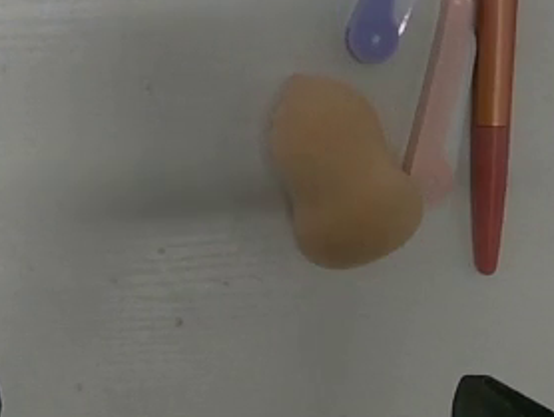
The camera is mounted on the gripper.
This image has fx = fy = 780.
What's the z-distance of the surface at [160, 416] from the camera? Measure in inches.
10.1 inches
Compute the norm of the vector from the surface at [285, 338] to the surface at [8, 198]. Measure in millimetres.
98 millimetres
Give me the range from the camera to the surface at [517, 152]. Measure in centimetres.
25.7 centimetres
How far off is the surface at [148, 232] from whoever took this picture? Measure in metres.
0.241 metres
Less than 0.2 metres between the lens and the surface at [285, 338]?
No
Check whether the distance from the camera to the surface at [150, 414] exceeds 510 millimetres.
No
